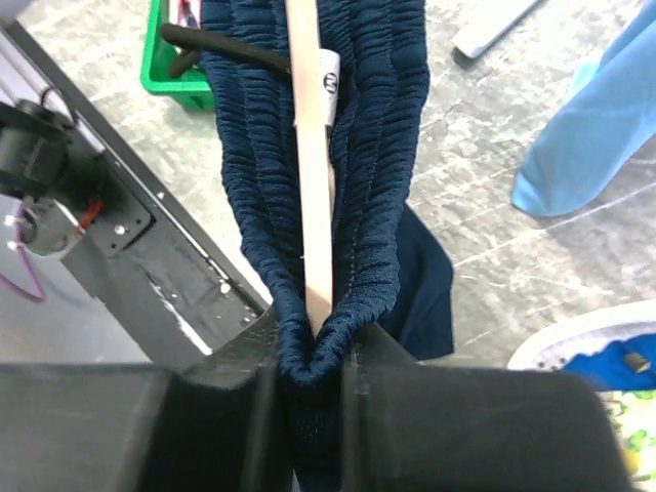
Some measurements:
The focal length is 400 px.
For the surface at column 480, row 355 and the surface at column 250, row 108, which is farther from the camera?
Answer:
surface at column 480, row 355
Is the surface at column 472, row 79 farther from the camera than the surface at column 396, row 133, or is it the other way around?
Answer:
surface at column 472, row 79
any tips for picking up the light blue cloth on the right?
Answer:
Pinch a fold of it and lift slowly, since it's soft and will droop.
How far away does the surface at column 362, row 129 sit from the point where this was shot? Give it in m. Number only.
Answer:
0.131
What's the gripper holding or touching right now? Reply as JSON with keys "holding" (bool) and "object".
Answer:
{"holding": true, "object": "navy ribbed fabric"}
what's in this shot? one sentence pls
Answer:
A dark gripper is pinching a navy ribbed fabric item with a pale wooden strip in front of it, over a grey marbled surface with a green bin, a light blue cloth and a white-rimmed container around it.
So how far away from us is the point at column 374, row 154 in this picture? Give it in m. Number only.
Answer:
0.127
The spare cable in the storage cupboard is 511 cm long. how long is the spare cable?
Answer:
The spare cable is 511 cm long.
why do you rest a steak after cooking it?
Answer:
Resting lets the juices settle, so less runs out when you cut it.
